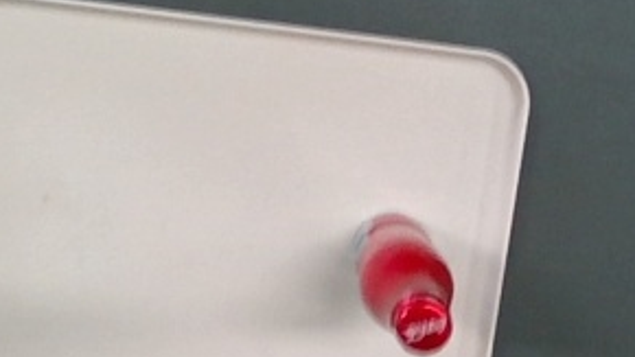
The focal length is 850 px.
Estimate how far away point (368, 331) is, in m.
0.578
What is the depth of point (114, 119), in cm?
54.8
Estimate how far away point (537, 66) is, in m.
0.556
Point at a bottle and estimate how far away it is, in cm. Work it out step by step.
Location: (406, 279)
Opposite edges: (369, 307), (441, 261)
Apparent size = √((441 − 369)² + (307 − 261)²) = 85 px
Actual size ≈ 4.7 cm
Depth = focal length × actual size ÷ apparent size = 850 × 4.7 ÷ 85 = 47.0 cm
